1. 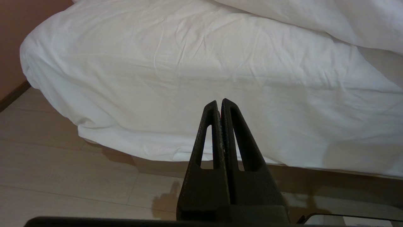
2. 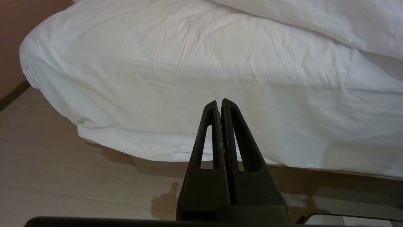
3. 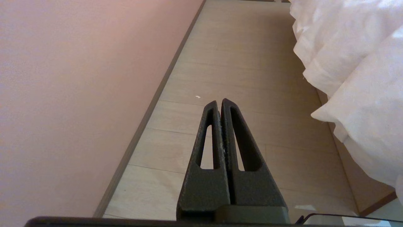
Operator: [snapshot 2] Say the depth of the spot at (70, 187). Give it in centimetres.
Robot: Estimated at 81.5 centimetres.
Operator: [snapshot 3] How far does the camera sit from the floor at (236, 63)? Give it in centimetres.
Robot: Looks like 135.3 centimetres.
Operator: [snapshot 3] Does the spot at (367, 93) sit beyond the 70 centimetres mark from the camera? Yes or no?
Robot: No.
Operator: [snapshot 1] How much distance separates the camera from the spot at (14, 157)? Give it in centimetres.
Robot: Maybe 91.3 centimetres.
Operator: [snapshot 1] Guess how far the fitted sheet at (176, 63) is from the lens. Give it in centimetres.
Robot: About 39.5 centimetres.
